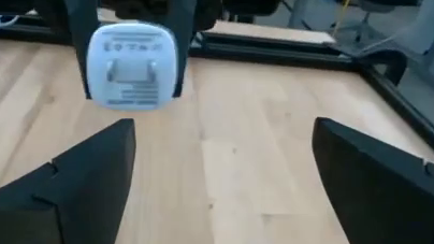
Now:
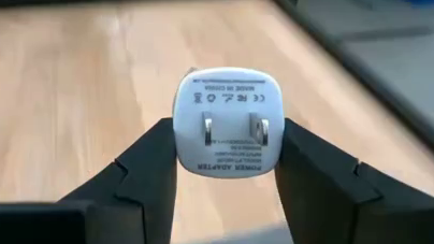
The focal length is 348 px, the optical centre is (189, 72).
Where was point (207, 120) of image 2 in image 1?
moved
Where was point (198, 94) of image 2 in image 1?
moved
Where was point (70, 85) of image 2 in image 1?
hidden
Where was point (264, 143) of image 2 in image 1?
moved
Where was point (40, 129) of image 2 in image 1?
hidden
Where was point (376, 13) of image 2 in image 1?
out of view
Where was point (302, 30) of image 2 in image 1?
[411, 126]
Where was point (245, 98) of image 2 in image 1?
moved
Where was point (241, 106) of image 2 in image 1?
moved
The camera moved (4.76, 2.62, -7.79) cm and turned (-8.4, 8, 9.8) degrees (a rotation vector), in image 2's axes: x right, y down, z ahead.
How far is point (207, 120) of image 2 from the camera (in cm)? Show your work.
In image 1: it moved, so can't triangulate
Estimated depth ≈ 9.2 cm
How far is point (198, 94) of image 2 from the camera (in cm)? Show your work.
In image 1: it moved, so can't triangulate
Estimated depth ≈ 9.6 cm
